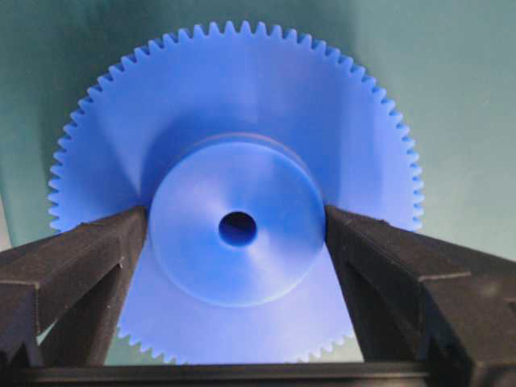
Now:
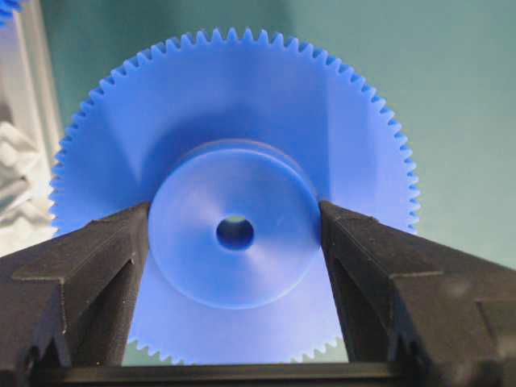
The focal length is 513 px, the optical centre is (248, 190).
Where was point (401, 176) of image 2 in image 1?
moved
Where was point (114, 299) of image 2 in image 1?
on the gripper
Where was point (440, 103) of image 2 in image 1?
out of view
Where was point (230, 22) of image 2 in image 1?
out of view
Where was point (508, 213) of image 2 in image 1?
out of view
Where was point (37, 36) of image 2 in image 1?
out of view
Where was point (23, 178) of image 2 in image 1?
out of view
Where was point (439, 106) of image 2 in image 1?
out of view
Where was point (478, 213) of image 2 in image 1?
out of view
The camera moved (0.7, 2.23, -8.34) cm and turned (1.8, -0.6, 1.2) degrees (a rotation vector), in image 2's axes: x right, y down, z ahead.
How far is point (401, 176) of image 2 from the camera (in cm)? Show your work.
Same point in image 1: it moved, so can't triangulate
Estimated depth ≈ 16.6 cm
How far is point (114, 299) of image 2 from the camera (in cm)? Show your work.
Same point in image 1: it moves with the camera, so can't triangulate
Estimated depth ≈ 13.5 cm
